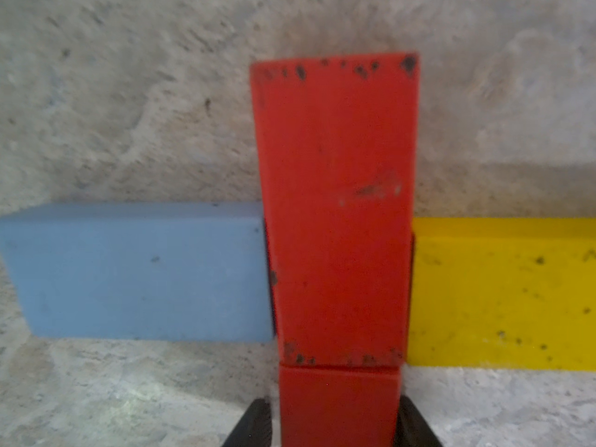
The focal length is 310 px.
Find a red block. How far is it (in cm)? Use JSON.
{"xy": [337, 404], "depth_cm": 7.4}
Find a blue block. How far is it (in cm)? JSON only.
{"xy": [142, 271], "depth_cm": 6.7}
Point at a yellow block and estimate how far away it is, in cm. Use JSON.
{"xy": [587, 294], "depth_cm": 6.3}
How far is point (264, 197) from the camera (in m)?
0.06
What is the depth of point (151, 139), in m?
0.07
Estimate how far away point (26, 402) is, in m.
0.10
